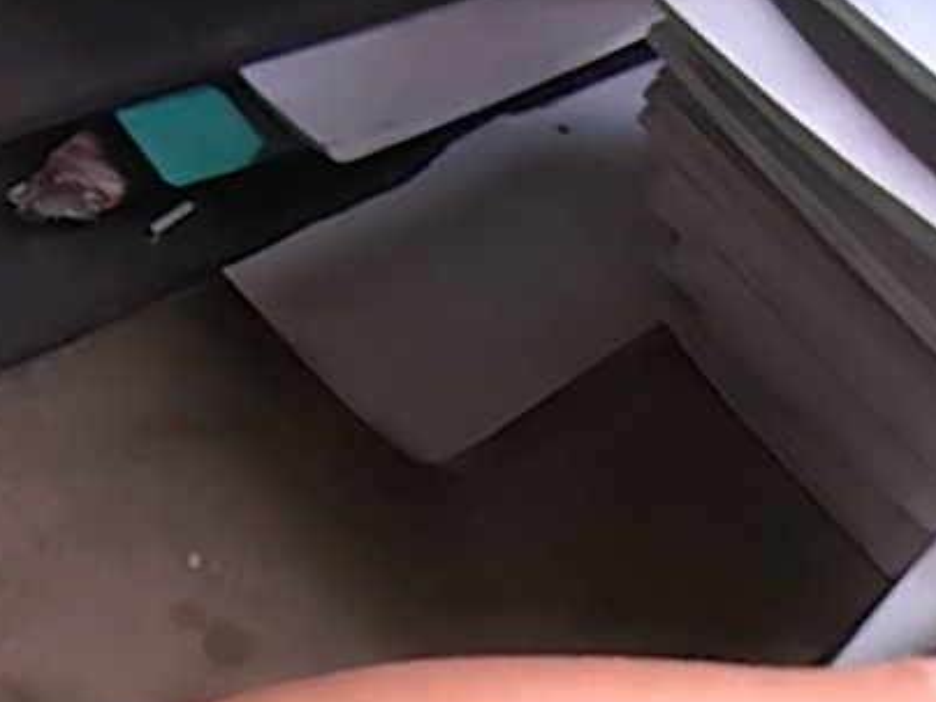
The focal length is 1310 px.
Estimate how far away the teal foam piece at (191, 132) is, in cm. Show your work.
Opposite edges: (140, 155), (250, 117)
True span ≈ 6.6 cm
Span in pixels = √((250 − 140)² + (155 − 117)²) = 116 px
Depth = focal length × true span ÷ span in pixels = 1310 × 6.6 ÷ 116 = 74.5 cm
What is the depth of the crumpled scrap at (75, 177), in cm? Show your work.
Opposite edges: (15, 215), (105, 146)
True span ≈ 6.5 cm
Span in pixels = √((105 − 15)² + (215 − 146)²) = 113 px
Depth = focal length × true span ÷ span in pixels = 1310 × 6.5 ÷ 113 = 75.4 cm
